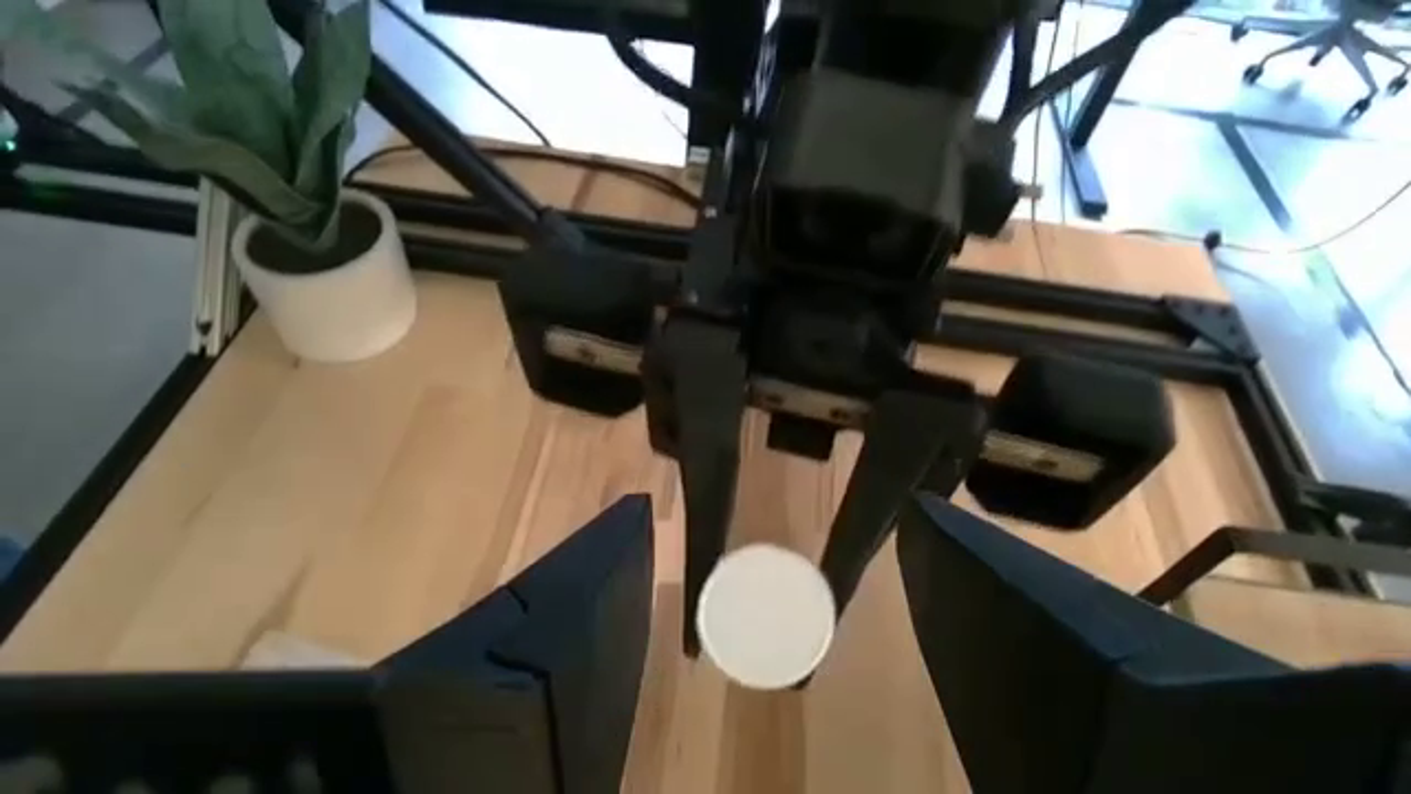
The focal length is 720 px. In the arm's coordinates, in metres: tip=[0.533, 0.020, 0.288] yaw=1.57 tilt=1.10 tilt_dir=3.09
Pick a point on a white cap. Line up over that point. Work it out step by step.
White cap: at (766, 616)
Going straight down, the gripper lands at: (760, 609)
Error right in the picture ≈ 0.001 m
Error up in the picture ≈ -0.001 m
Picture right, in the arm's axes = (cos(yaw), sin(yaw)) = (cos(1.57), sin(1.57)) = (0.001, 1.000)
Picture up, in the arm's axes = (-sin(yaw), cos(yaw)) = (-1.000, 0.001)
Move = error right × picture right + error up × picture up = 0.001 × (0.001, 1.000) + (-0.001) × (-1.000, 0.001) = (0.001, 0.001) m
Target = tip + move = (0.533, 0.020) + (0.001, 0.001) = (0.534, 0.021) m
Distance to move = √(0.001² + 0.001²) = 0.001 m
Lined up to begin with (within 0.02 m)? 0.001 < 0.02, so yes
